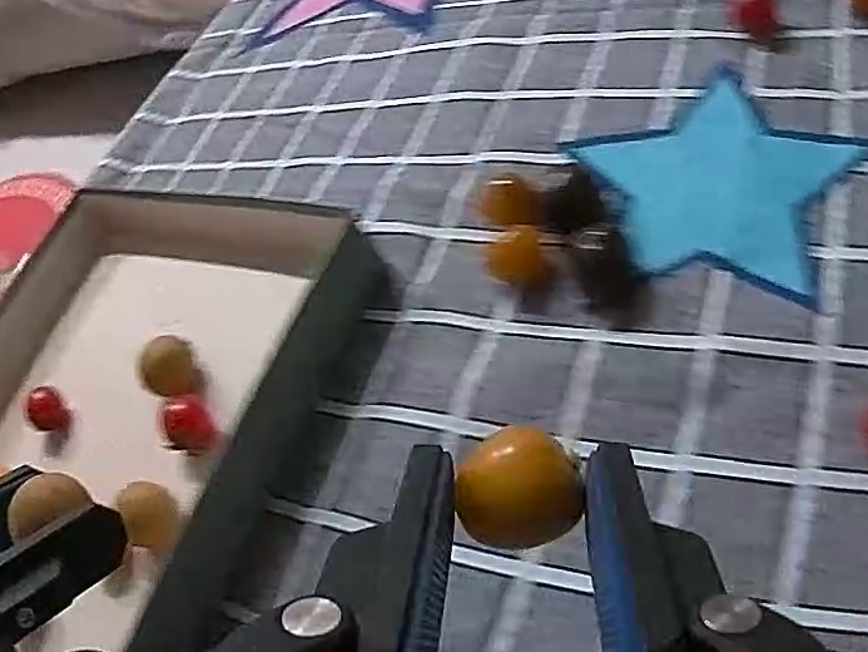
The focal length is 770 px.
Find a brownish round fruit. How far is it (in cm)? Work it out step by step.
Location: (516, 487)
Endpoints: (495, 434), (536, 545)
Size in the image = √((536 − 495)² + (545 − 434)²) = 118 px
Physical size ≈ 2.0 cm
Distance = focal length × physical size / size in the image = 770 × 2.0 / 118 = 13.1 cm
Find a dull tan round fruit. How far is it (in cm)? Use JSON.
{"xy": [43, 498], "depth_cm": 16.0}
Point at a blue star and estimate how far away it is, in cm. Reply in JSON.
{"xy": [718, 187], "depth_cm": 29.3}
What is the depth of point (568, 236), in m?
0.295
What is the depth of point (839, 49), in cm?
31.9
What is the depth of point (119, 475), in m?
0.291
